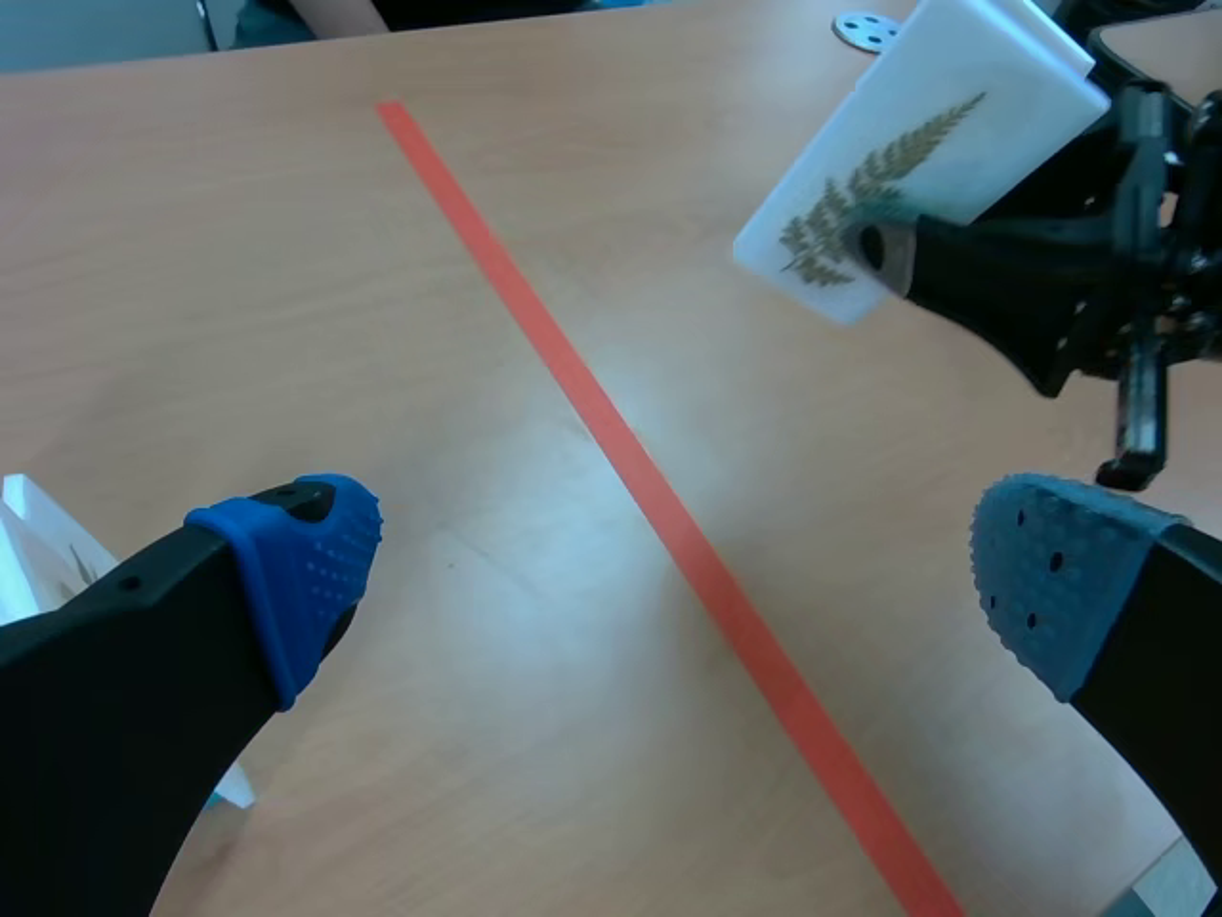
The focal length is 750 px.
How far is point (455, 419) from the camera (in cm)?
36.7
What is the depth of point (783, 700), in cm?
31.1
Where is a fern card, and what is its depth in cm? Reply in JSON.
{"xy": [969, 100], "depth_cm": 20.0}
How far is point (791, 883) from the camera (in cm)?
27.3
